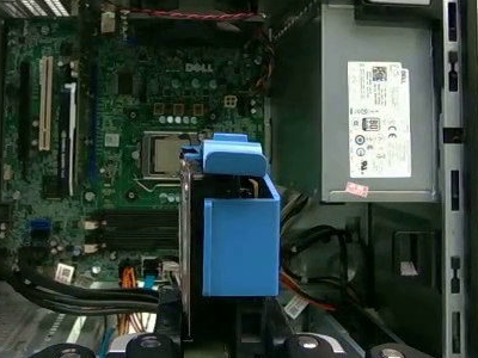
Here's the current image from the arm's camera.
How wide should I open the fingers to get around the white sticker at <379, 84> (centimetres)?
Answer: About 4.1 cm across.
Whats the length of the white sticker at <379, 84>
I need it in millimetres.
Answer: Around 77 mm, longest side.
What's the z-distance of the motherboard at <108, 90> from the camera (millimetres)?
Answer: Its depth is about 444 mm.
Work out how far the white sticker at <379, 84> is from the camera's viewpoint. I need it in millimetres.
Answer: Somewhere near 317 mm.
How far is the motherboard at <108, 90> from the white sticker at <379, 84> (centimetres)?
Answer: It's about 24.2 cm.
